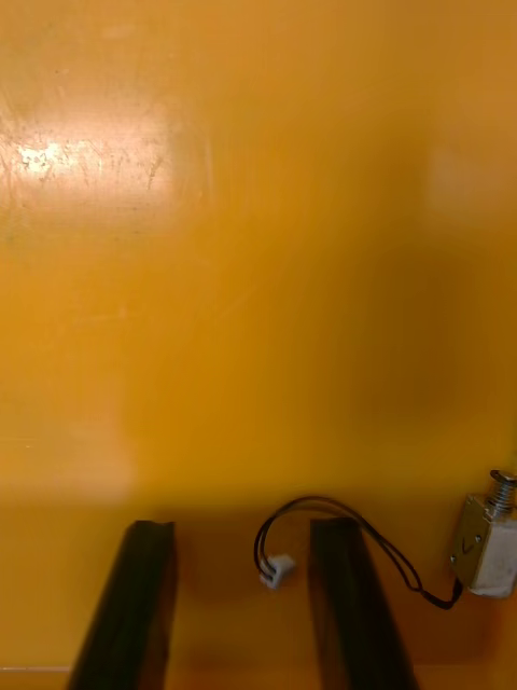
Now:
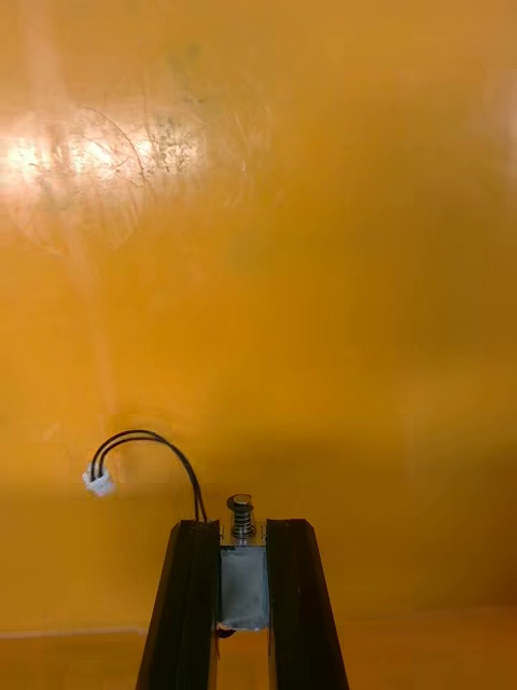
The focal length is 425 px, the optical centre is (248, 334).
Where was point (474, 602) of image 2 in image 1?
[252, 661]
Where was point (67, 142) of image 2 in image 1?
out of view
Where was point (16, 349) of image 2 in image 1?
out of view
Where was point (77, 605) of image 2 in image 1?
out of view
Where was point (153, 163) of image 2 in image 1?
out of view
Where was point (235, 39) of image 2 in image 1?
out of view
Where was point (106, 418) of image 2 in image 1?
out of view
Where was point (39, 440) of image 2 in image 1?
out of view
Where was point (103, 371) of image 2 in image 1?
out of view
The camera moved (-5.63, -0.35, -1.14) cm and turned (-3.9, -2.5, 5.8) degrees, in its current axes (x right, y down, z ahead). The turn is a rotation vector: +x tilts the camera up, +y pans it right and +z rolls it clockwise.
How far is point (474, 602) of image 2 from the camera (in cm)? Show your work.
Match in image 1: (252, 661)
Lens distortion: small
Without the rotation = (252, 661) rotated by (3.9, 2.5, -5.8) degrees = (300, 615)
Disparity in x = 300 - 474 = -174 px
Pixels from centre = 300 - 248 = 52 px
Depth = (focal length × move right - pixels from centre × move ahead) / disparity = (425 × (-5.63) - 52 × (-1.14)) / (-174) = (-2392.75 - (-59.28)) / (-174) = -2333.47 / (-174) = 13.4 cm
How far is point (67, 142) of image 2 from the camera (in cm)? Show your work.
Match in image 1: out of view, so can't triangulate
Depth ≈ 9.1 cm
